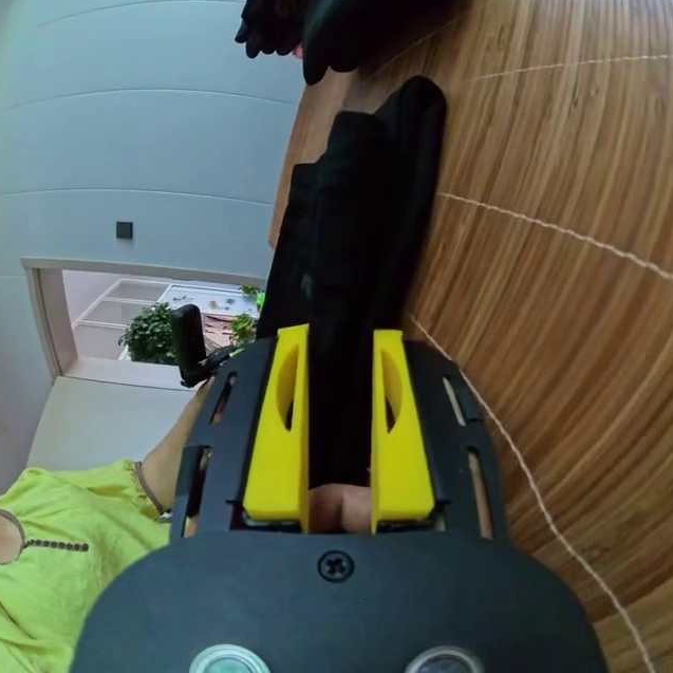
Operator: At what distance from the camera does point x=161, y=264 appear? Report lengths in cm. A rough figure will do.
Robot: 161
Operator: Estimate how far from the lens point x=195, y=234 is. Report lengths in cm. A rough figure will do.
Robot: 155
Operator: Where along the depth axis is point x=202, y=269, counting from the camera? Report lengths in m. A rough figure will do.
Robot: 1.68
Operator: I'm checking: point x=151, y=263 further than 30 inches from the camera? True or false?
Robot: true
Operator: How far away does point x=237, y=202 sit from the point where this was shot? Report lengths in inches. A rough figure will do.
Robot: 59
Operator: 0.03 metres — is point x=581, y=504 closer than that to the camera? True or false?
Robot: false
